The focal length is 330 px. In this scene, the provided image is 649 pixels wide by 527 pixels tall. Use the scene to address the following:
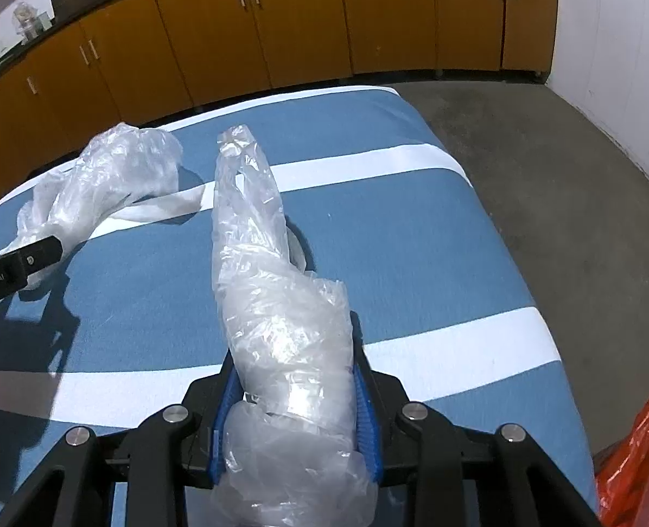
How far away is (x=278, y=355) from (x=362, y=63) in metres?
1.539

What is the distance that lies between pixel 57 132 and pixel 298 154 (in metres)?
1.794

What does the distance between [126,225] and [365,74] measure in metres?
1.547

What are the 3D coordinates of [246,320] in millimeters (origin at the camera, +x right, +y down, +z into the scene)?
(-24, 18, 103)

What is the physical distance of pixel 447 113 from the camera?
120.8cm

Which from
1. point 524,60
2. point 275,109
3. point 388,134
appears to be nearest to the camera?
point 388,134

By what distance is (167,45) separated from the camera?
1.085 metres

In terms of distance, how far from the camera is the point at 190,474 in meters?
0.058

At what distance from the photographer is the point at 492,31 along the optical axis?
3.844ft

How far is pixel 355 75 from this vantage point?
1.414 m

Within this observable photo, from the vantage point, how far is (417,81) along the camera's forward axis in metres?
1.431

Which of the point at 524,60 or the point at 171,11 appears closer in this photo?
the point at 171,11

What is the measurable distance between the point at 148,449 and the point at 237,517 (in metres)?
0.031

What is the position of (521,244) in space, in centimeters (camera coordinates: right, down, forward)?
(52.2, -5.1, 77.6)

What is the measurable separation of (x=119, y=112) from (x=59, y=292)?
154.6 centimetres

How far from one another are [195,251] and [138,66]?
147.8 centimetres

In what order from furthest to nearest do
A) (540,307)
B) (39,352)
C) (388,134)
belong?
(540,307), (388,134), (39,352)

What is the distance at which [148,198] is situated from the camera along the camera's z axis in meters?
0.212

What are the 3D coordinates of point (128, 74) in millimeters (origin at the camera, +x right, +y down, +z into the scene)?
(-855, -858, 1133)

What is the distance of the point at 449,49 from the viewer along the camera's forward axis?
1.267 m

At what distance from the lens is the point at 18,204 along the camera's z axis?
0.261 metres

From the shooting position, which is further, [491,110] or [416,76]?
[416,76]
